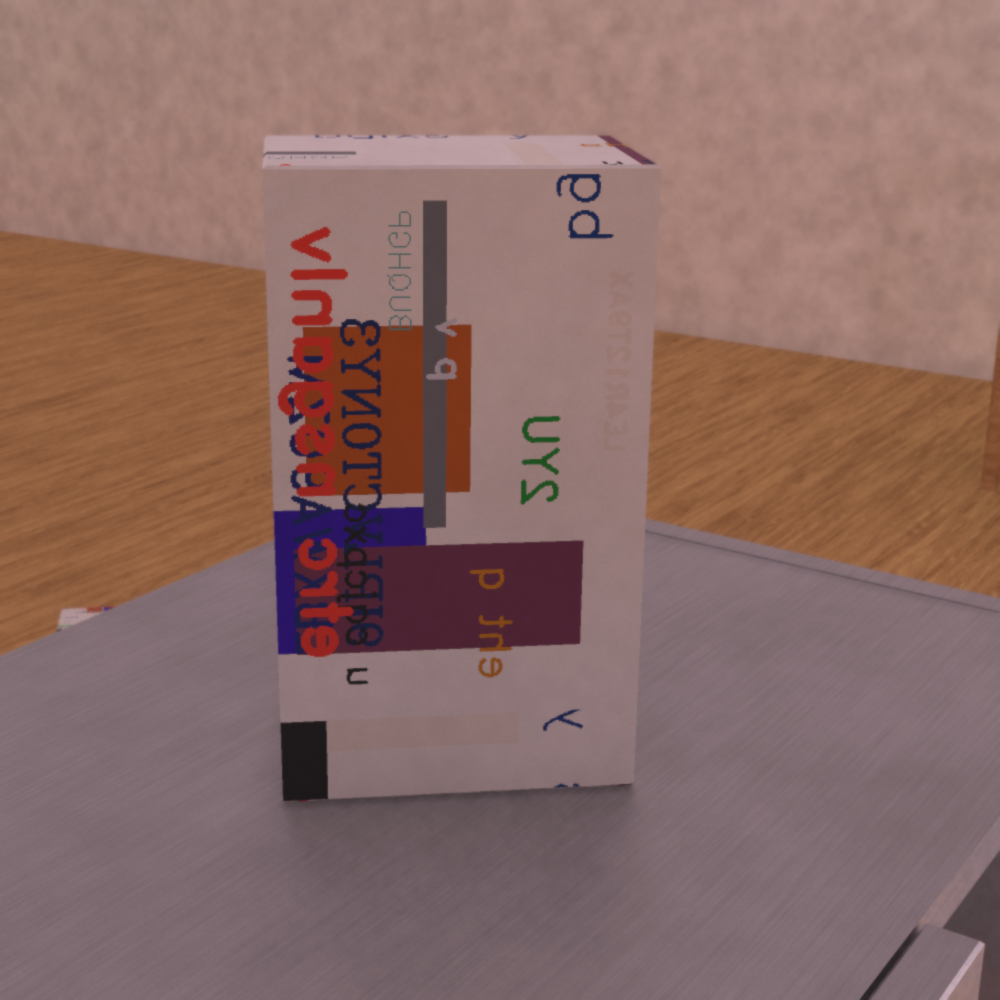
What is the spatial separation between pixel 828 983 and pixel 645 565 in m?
0.249

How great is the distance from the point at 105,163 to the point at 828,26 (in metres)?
2.161

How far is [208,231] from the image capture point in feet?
14.641

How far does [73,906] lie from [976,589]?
206.1 cm

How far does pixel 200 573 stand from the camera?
1.893ft

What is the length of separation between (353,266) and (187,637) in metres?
0.185

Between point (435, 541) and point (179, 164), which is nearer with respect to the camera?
point (435, 541)

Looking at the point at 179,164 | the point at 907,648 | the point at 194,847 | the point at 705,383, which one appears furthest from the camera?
the point at 179,164

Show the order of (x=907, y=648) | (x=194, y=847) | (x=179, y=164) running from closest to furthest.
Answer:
(x=194, y=847), (x=907, y=648), (x=179, y=164)

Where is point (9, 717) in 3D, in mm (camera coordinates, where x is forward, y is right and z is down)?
(470, -140, 62)

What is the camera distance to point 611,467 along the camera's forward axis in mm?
406

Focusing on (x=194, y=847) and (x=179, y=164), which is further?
(x=179, y=164)

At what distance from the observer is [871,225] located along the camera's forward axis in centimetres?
344.1

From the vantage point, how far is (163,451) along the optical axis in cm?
285.1

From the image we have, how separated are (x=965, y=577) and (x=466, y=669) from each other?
203.2cm

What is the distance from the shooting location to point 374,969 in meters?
0.358

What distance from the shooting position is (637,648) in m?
0.423

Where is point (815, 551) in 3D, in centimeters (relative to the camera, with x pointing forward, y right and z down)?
(242.8, 46.5, 7.6)

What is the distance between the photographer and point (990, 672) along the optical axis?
0.508 m

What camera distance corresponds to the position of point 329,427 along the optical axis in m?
0.394

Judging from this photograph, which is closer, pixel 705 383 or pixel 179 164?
pixel 705 383

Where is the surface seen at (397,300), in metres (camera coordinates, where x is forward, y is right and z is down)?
(0.386, -0.024, -0.047)

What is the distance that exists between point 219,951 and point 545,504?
0.428 feet
